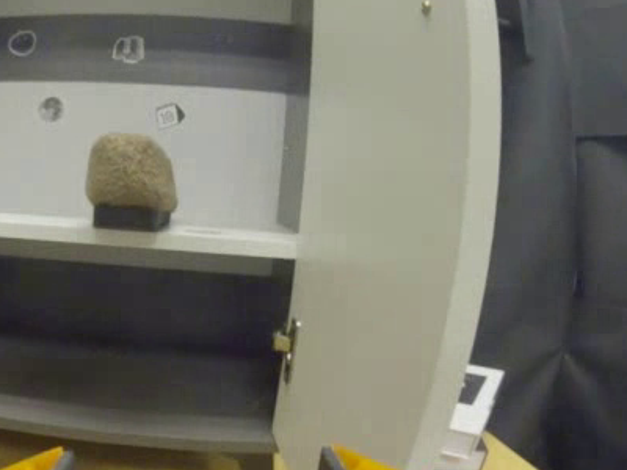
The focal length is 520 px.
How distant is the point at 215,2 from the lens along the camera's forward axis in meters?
0.643

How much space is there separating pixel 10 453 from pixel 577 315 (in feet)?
3.786

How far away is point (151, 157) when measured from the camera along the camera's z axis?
0.374 m

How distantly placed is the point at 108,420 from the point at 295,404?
0.168 meters

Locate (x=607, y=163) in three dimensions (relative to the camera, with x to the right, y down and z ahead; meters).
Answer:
(0.677, -0.184, 0.986)

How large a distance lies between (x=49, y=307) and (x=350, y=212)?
0.508 m

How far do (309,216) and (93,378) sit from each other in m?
0.306

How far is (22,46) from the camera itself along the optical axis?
1.934ft

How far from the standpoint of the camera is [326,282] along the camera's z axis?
337 mm

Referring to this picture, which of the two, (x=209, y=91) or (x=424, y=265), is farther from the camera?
(x=209, y=91)

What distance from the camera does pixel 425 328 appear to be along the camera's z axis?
8.12 inches

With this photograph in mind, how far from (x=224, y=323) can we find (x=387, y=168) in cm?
47.0

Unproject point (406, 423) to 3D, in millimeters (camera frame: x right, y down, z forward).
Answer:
(45, 93, 207)

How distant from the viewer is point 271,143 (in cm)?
68.6

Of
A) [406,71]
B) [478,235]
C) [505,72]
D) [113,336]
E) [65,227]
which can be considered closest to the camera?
[478,235]

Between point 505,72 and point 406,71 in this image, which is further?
point 505,72

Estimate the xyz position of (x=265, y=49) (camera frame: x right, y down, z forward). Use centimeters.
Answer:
(-5.6, -29.8, 66.7)

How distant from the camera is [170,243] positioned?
39.4 cm

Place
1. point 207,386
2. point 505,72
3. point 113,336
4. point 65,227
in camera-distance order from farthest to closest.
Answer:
point 505,72 → point 113,336 → point 207,386 → point 65,227

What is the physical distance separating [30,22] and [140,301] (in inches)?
19.47

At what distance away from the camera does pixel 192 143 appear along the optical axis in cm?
66.4

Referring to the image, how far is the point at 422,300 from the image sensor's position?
0.698 ft

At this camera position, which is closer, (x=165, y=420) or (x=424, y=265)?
(x=424, y=265)
